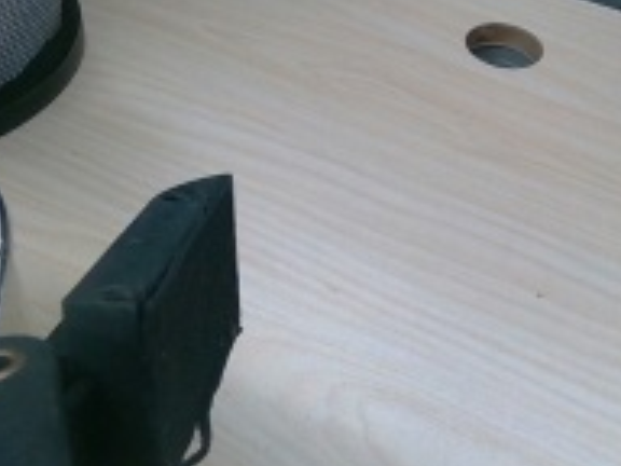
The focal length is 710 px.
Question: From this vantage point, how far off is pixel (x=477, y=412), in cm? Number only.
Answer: 27.2

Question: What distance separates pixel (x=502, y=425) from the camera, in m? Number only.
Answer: 0.269

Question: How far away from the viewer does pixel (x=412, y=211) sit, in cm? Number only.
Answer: 34.0

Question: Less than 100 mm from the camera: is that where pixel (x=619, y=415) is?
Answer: no

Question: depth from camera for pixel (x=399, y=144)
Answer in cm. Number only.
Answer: 37.2

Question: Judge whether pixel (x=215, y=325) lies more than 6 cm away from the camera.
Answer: yes

